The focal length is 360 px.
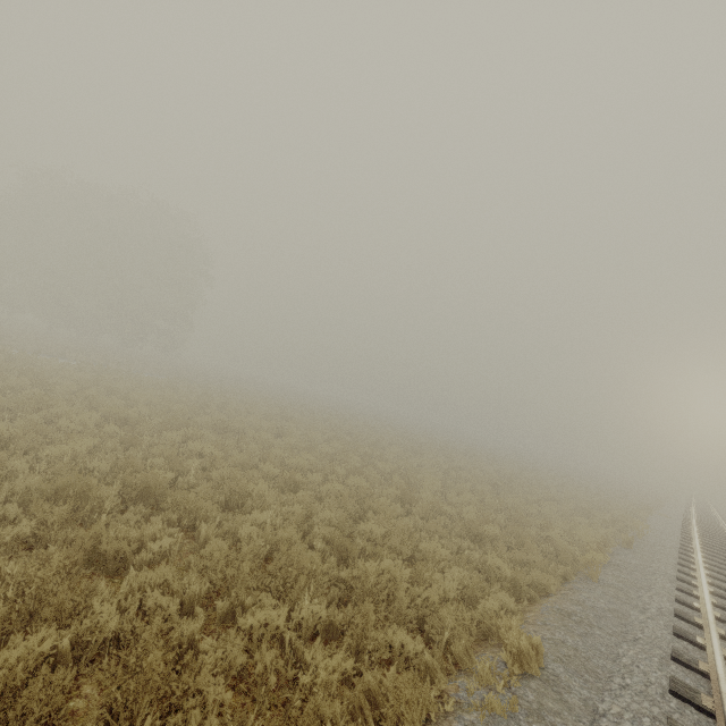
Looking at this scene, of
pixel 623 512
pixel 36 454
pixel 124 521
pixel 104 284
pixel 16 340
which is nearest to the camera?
pixel 124 521

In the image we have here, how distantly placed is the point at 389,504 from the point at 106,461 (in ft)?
22.1

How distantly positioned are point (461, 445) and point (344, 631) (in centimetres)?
3369

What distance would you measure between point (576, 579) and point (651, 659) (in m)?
3.28

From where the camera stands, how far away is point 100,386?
52.4ft

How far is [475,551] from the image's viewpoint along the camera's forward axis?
28.9ft

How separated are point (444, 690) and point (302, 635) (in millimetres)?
1715

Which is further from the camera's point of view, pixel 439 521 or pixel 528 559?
pixel 439 521

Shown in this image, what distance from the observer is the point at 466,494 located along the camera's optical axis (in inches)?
501

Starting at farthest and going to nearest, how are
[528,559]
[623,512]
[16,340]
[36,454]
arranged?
[16,340] > [623,512] > [528,559] > [36,454]

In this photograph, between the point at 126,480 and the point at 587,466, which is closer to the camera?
the point at 126,480

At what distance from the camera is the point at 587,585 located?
765cm

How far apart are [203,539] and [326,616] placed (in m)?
2.47

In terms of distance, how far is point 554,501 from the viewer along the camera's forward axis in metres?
16.7

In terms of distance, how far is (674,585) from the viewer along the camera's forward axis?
8500 millimetres

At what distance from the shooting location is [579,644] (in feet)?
16.8

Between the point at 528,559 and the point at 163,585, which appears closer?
the point at 163,585

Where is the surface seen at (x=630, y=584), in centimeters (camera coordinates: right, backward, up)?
(604, -821, -502)

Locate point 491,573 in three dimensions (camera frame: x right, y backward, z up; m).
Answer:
(2.58, -7.27, -4.21)
